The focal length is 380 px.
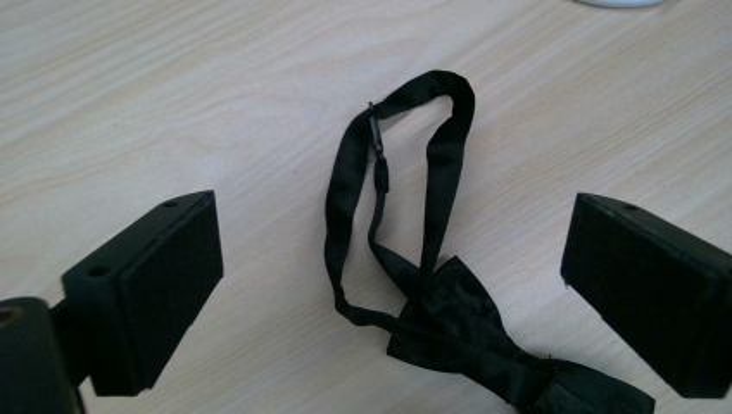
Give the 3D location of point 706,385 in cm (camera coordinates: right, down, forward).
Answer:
(5.9, 3.1, 6.5)

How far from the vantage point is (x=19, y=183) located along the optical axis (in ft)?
0.537

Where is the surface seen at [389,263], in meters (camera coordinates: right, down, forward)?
(0.010, 0.023, 0.156)

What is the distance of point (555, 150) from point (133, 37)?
20.4cm

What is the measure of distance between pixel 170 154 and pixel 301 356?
0.346ft

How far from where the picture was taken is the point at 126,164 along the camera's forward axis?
16.6 cm

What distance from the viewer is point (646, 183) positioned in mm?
170

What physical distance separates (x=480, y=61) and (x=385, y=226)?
0.091m

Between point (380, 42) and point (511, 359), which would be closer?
point (511, 359)

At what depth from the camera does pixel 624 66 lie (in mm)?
179

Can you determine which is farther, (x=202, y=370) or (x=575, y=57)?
(x=575, y=57)

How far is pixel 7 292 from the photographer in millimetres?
157

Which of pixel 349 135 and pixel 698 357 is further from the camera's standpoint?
pixel 349 135

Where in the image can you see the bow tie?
[449, 318]

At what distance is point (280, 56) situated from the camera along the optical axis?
17.5 centimetres

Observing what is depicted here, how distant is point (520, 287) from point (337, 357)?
8.4cm

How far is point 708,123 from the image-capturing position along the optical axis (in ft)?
0.573

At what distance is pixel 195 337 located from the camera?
0.155m
